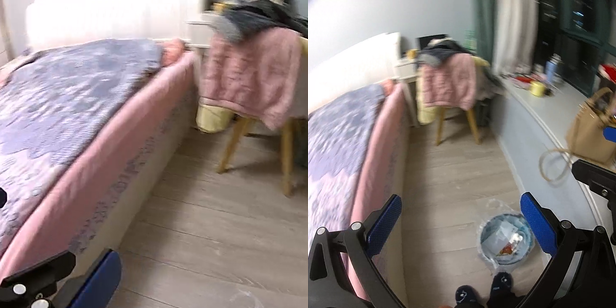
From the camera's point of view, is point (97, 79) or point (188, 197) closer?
point (188, 197)

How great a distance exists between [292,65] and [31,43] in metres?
2.44

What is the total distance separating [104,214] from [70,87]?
2.740 ft

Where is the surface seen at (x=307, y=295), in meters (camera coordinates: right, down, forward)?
(0.559, 0.542, 0.744)

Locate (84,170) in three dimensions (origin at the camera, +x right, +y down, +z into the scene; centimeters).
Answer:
(-23.7, 4.9, 84.9)

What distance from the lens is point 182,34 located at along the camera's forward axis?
152.3cm

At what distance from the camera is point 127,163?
105.3cm

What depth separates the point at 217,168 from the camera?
1.38 meters

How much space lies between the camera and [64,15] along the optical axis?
74.08 inches

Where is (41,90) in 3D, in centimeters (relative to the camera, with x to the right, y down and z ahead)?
(-75.3, -41.5, 153.5)

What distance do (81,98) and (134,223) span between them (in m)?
0.67

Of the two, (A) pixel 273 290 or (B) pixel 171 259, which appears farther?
(B) pixel 171 259

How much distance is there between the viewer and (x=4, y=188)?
0.81 meters

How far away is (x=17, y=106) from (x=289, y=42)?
1.47 m

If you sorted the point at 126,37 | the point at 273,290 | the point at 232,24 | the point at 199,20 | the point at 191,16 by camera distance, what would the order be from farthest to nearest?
1. the point at 126,37
2. the point at 191,16
3. the point at 199,20
4. the point at 273,290
5. the point at 232,24

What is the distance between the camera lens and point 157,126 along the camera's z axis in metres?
1.23

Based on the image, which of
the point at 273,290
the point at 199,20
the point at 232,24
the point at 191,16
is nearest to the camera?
the point at 232,24

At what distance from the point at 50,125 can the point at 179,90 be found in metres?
0.68

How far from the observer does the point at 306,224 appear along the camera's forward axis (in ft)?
3.25

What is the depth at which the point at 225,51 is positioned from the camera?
0.76m

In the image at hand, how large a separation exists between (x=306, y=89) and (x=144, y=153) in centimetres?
73.2

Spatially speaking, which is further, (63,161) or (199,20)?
(199,20)

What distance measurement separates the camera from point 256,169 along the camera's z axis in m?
1.33
